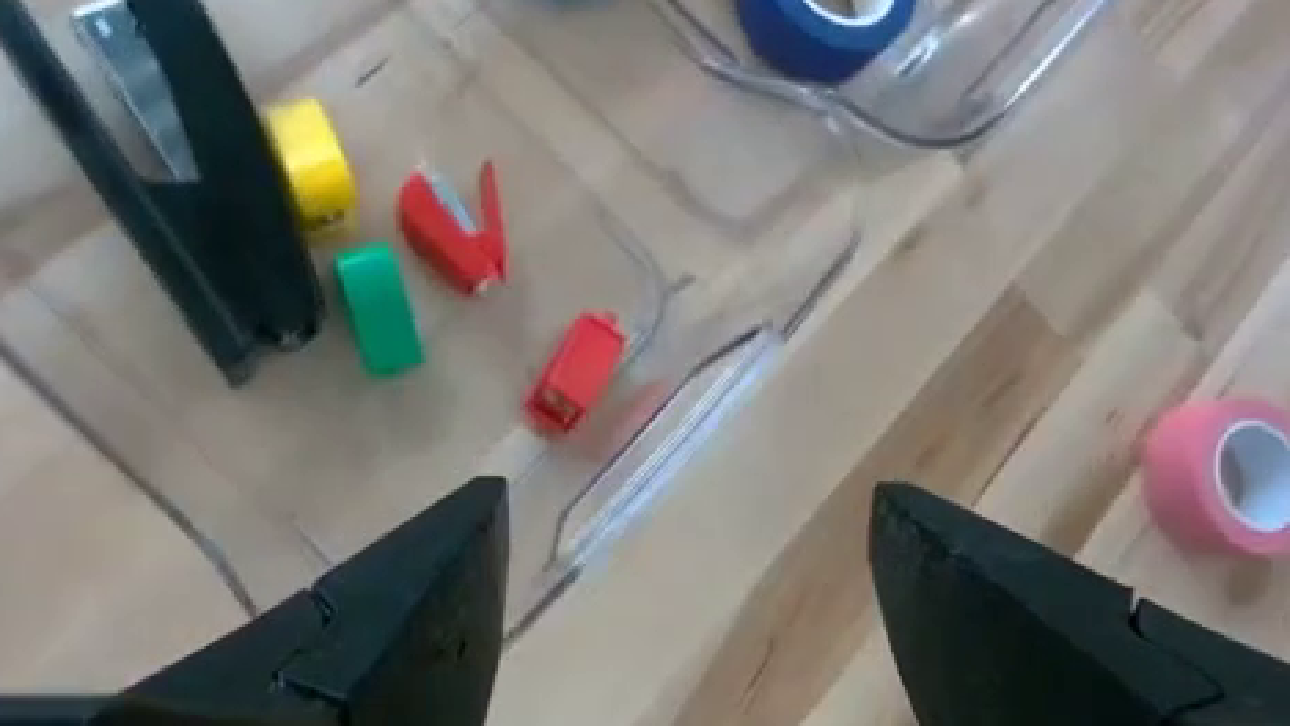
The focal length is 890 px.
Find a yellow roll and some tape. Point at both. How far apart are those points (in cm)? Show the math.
Yellow roll: at (312, 155), depth ≈ 26.1 cm
Tape: at (1233, 485), depth ≈ 36.1 cm
Offset in the image plane ≈ 35.9 cm
Depth offset = 36.1 - 26.1 = 10.0 cm
Total distance = √(offset in the image plane² + depth offset²) = √(35.9² + 10.0²) = 37.3 cm
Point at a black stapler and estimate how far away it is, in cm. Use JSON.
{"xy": [207, 221], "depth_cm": 24.3}
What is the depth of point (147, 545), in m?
0.26
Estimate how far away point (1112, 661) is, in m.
0.06
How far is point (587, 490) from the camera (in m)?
0.29
